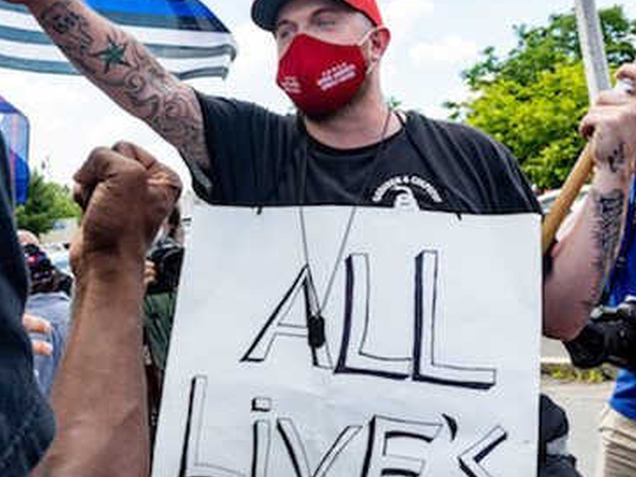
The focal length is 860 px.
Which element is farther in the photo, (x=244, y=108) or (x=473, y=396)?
(x=244, y=108)

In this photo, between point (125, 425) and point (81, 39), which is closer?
point (125, 425)

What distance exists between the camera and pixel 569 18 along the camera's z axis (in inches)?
1380

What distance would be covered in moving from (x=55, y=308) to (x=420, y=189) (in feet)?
8.84

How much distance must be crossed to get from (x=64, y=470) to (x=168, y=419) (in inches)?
57.5

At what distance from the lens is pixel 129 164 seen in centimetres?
121

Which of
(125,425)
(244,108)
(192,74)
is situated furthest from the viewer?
(192,74)

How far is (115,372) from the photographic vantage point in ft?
3.01

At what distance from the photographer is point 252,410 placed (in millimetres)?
2214

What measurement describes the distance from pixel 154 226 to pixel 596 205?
1.74 m

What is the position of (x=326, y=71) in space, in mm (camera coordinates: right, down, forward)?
(17, -509, 2616)

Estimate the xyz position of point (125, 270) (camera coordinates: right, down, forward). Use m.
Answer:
(-0.25, 0.04, 1.08)

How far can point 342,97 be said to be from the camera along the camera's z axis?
2610mm

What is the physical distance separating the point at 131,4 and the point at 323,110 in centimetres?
257

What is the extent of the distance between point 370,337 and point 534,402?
0.38 m

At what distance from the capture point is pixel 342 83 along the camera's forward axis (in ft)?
8.57

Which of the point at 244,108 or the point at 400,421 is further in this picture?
the point at 244,108

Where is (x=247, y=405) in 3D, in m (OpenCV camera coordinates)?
(-0.19, 0.41, 2.22)

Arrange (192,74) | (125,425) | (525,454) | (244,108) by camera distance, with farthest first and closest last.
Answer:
1. (192,74)
2. (244,108)
3. (525,454)
4. (125,425)

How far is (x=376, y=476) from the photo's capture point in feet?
6.94

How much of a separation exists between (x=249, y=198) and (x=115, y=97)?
494 millimetres

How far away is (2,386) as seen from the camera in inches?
25.0

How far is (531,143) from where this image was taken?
80.9ft
